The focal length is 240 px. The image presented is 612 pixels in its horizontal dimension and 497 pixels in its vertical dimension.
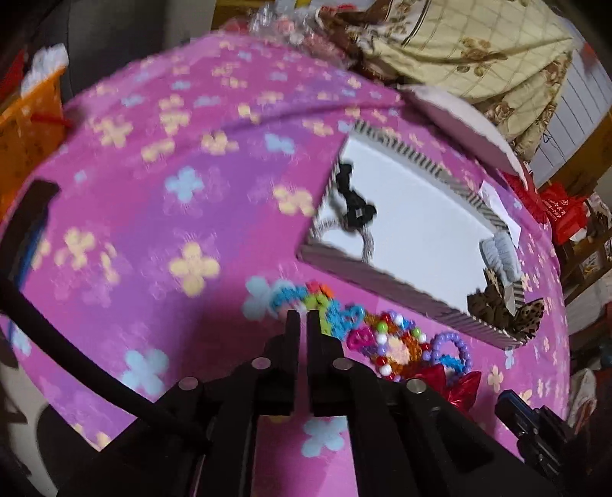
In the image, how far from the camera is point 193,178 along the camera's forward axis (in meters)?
0.204

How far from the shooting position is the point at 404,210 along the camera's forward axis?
0.886ft

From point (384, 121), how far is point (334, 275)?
14.62 inches

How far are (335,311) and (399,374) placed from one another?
0.264 feet

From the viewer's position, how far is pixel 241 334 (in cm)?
15.7

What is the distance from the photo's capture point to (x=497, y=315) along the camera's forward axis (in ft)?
0.701

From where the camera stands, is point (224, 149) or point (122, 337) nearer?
point (122, 337)

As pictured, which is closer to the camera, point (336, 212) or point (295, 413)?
point (295, 413)

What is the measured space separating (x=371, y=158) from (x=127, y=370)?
360 millimetres

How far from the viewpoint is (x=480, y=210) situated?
1.039 ft

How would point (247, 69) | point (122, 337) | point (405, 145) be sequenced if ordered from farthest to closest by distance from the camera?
point (247, 69)
point (405, 145)
point (122, 337)

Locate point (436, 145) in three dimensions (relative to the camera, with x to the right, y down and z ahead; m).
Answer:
(0.298, -0.253, 0.435)

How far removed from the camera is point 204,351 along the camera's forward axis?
0.469ft

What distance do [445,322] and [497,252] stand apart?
17.2cm

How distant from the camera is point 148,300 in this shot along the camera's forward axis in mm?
145

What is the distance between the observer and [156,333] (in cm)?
13.7

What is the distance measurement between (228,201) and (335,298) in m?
0.129

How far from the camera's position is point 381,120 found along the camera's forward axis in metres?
0.395

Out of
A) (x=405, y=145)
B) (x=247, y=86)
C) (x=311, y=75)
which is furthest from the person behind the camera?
(x=311, y=75)

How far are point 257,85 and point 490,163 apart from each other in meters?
0.621

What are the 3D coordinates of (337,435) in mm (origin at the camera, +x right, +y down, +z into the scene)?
(24, 135, 139)

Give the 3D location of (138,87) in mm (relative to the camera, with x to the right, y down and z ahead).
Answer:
(-304, -307, 258)
